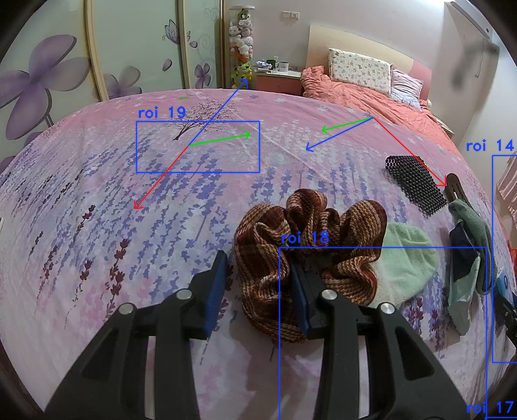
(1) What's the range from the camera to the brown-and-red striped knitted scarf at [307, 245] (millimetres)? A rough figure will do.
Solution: 105
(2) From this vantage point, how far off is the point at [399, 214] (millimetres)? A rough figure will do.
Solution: 163
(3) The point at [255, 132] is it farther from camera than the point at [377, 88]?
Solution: No
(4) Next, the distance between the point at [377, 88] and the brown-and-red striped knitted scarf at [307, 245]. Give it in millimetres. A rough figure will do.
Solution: 2060
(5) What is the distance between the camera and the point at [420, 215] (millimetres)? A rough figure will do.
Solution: 163
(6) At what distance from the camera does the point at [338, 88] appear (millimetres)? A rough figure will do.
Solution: 1225
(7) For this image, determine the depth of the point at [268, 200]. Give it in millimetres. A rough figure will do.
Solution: 166
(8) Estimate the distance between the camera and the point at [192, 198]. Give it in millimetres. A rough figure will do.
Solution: 163
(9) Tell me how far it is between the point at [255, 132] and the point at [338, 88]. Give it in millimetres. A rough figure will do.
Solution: 1436
